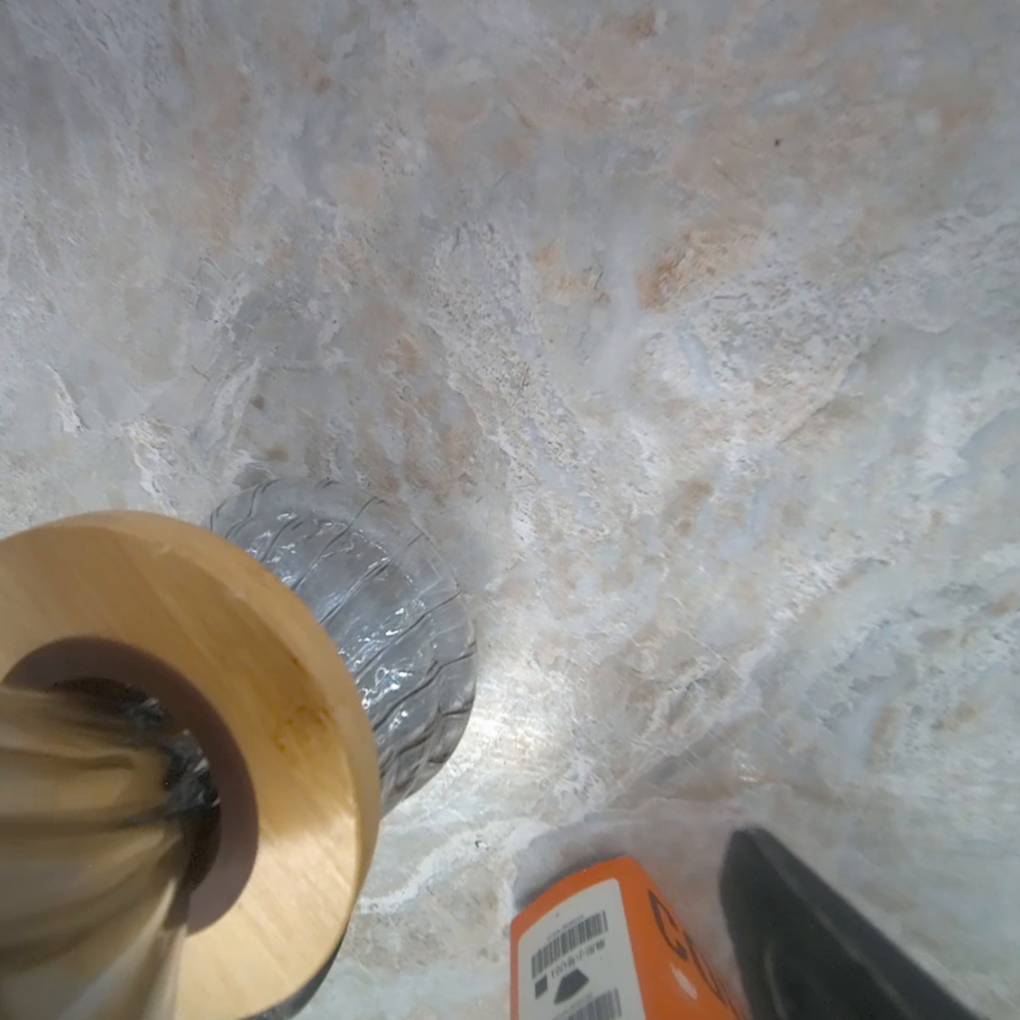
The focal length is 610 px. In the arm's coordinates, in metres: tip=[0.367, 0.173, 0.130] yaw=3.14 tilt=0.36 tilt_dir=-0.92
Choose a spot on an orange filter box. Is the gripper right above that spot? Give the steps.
Orange filter box: pixel (616, 991)
Where the gripper would land: (513, 608)
Offset right in the image ≈ 0.036 m
Offset up in the image ≈ -0.084 m
Image right, in the arm's axes = (cos(yaw), sin(yaw)) = (cos(3.14), sin(3.14)) = (-1.000, 0.002)
Image up, in the arm's axes = (-sin(yaw), cos(yaw)) = (-0.002, -1.000)
Move = offset right × image right + offset up × image up = 0.036 × (-1.000, 0.002) + (-0.084) × (-0.002, -1.000) = (-0.036, 0.084) m
Goal = tip + move = (0.367, 0.173) + (-0.036, 0.084) = (0.331, 0.257) m
Distance to move = √((-0.036)² + 0.084²) = 0.091 m
Lined up (within 0.02 m)? 0.091 ≥ 0.02, so no
